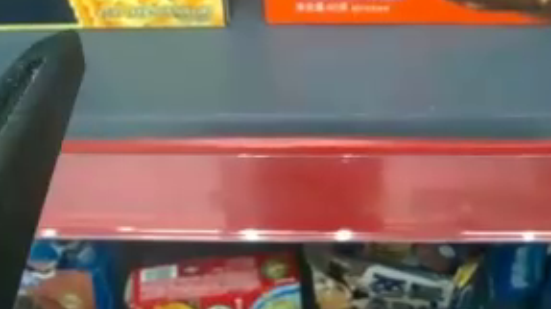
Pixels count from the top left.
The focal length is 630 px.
Seen from the camera, pixel column 66, row 68 lies at a depth of 116 mm.
The distance from the camera to pixel column 35, row 100 comes out to 104 mm.
Pixel column 342, row 167 sits 244 mm from the camera.
The distance separating pixel column 35, row 100 and pixel column 463, row 50 is roughly 215 mm.
